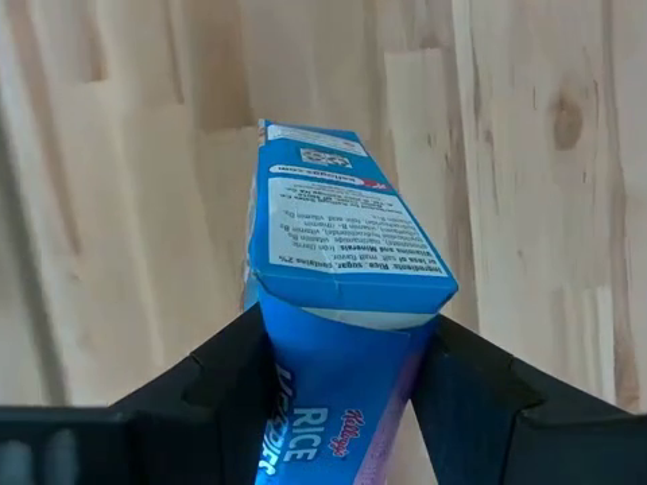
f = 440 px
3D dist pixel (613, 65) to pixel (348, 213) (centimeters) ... 26.8
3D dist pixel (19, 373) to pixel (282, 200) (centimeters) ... 13.1
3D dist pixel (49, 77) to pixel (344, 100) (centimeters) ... 19.8
